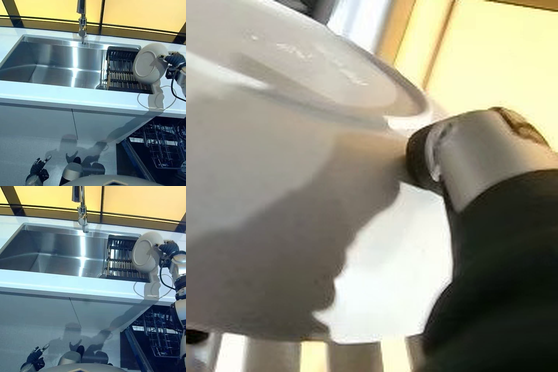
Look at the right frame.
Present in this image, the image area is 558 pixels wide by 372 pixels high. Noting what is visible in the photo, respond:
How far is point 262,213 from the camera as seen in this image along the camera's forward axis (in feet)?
0.276

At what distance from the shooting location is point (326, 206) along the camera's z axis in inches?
3.54

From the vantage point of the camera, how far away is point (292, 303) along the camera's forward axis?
0.089 meters

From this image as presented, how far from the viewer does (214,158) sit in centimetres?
8.0

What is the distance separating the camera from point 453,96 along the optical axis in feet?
1.844

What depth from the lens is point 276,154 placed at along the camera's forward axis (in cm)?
8.5

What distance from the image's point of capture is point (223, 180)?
0.081m

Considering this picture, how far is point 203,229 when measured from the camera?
81mm

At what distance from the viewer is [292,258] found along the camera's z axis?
8.7cm
